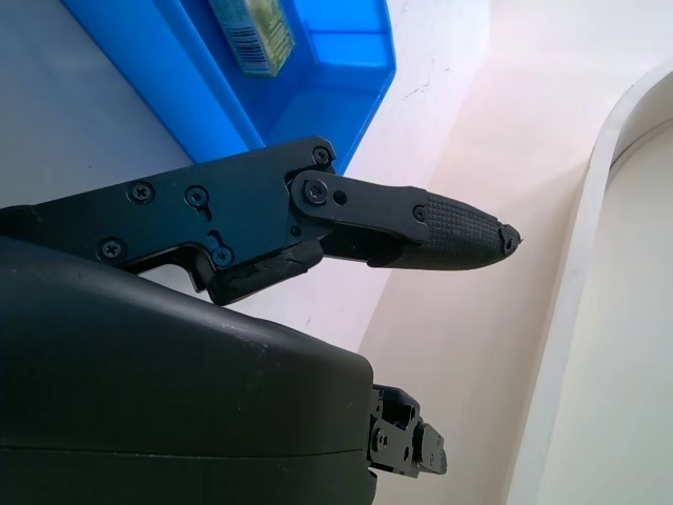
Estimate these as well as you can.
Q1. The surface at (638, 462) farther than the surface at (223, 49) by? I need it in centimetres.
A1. 11.4 centimetres.

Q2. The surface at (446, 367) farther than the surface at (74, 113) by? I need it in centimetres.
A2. 24.7 centimetres.

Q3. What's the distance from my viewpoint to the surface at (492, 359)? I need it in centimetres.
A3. 42.0 centimetres.

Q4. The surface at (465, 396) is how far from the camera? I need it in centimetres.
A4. 41.6 centimetres.

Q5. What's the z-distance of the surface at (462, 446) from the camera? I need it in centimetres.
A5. 39.8 centimetres.

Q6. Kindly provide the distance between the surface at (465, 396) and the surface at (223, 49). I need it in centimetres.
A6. 37.0 centimetres.

